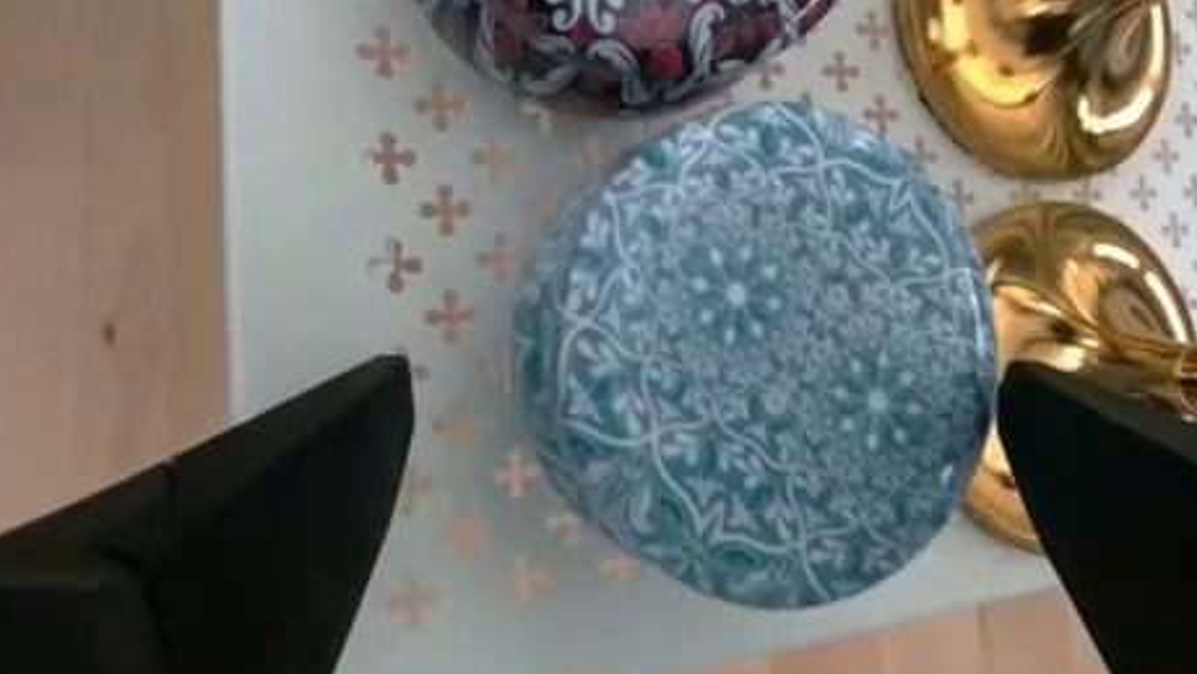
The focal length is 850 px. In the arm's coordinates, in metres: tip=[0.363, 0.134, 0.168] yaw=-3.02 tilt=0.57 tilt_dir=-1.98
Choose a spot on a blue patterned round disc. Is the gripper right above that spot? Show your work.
Blue patterned round disc: at (753, 323)
Going straight down, the gripper lands at: (718, 398)
Offset right in the picture ≈ -0.002 m
Offset up in the picture ≈ 0.009 m
Picture right, in the arm's axes = (cos(yaw), sin(yaw)) = (cos(-3.02), sin(-3.02)) = (-0.993, -0.121)
Picture up, in the arm's axes = (-sin(yaw), cos(yaw)) = (0.121, -0.993)
Move = offset right × picture right + offset up × picture up = -0.002 × (-0.993, -0.121) + 0.009 × (0.121, -0.993) = (0.003, -0.009) m
Goal = tip + move = (0.363, 0.134) + (0.003, -0.009) = (0.366, 0.125) m
Distance to move = √(0.003² + (-0.009)²) = 0.009 m
Lined up (within 0.02 m)? 0.009 < 0.02, so yes
